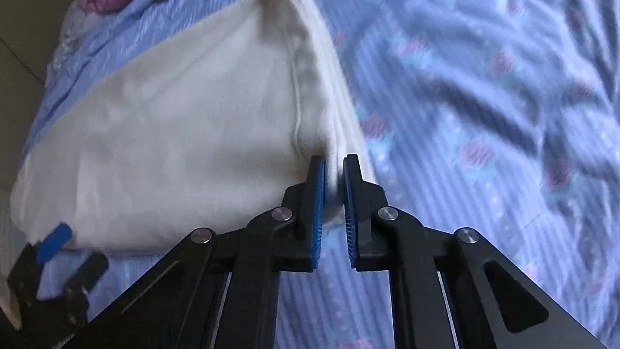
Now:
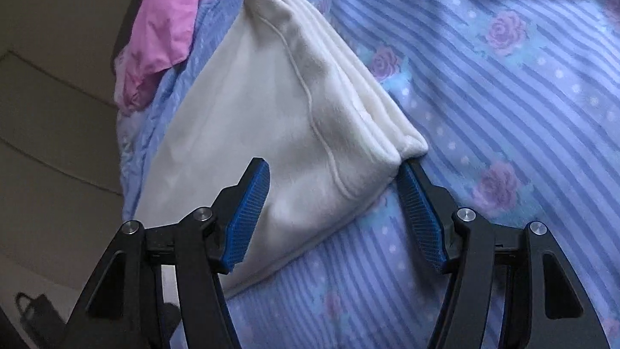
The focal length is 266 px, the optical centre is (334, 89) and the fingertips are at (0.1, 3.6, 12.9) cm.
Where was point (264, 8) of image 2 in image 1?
[285, 10]
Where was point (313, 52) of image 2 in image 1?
[321, 89]
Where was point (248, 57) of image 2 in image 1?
[244, 43]
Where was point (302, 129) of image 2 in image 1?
[282, 145]
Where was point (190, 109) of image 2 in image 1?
[162, 57]
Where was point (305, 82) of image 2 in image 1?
[300, 105]
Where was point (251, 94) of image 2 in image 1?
[236, 83]
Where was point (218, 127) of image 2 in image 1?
[191, 94]
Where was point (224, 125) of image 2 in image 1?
[199, 97]
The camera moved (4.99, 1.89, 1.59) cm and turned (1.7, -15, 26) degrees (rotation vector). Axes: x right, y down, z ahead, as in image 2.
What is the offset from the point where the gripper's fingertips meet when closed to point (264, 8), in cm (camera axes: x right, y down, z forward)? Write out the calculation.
In image 1: (285, 10)
Lens distortion: small
Corrected for the turn = (285, 10) rotated by (-1.7, 15, -26) degrees = (326, 34)
Shift in x = 326 − 264 = 62 px
Pixels from centre = 326 − 334 = -8 px
Depth = (focal length × move right − pixels from centre × move ahead) ÷ shift = (266 × 4.99 − (-8) × 1.59) ÷ 62 = (1327.34 − (-12.72)) ÷ 62 = 1340.06 ÷ 62 = 21.6 cm
Right of the camera ≈ -6.0 cm
Down from the camera ≈ -7.0 cm
Offset = (right, down, depth) − fingertips = (-6.0, -7.0, 21.6) − (0.1, 3.6, 12.9) = (-6.1, -10.6, 8.7) cm
Between the fingers? no
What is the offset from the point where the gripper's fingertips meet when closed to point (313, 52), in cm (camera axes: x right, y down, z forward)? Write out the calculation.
In image 1: (321, 89)
Lens distortion: small
Corrected for the turn = (321, 89) rotated by (-1.7, 15, -26) degrees = (392, 87)
Shift in x = 392 − 313 = 79 px
Pixels from centre = 392 − 334 = 58 px
Depth = (focal length × move right − pixels from centre × move ahead) ÷ shift = (266 × 4.99 − 58 × 1.59) ÷ 79 = (1327.34 − 92.22) ÷ 79 = 1235.12 ÷ 79 = 15.6 cm
Right of the camera = (x − centre x) × depth ÷ focal length = (313 − 334) × 15.6 ÷ 266 = -1.2 cm
Down from the camera = (y − centre y) × depth ÷ focal length = (52 − 89) × 15.6 ÷ 266 = -2.2 cm
Offset = (right, down, depth) − fingertips = (-1.2, -2.2, 15.6) − (0.1, 3.6, 12.9) = (-1.3, -5.8, 2.7) cm
Between the fingers? no
